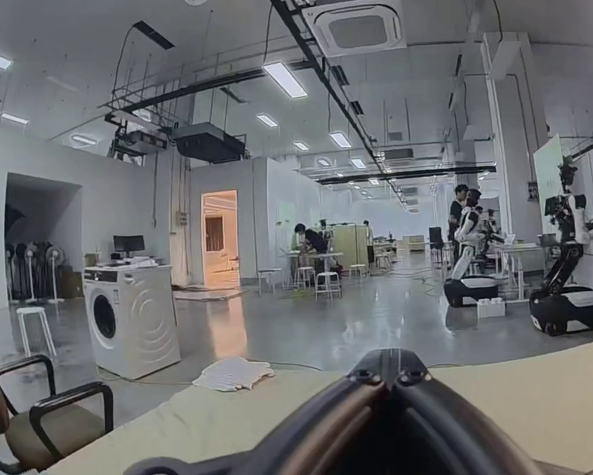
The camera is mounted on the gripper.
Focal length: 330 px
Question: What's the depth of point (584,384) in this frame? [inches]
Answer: 26.1 inches

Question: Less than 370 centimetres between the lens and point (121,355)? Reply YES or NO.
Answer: YES

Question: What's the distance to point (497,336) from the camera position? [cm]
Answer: 251.0 centimetres

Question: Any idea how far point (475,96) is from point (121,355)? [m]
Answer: 7.789 metres

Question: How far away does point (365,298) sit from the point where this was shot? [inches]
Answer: 209.6 inches

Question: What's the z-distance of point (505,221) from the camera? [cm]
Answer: 529.7 centimetres

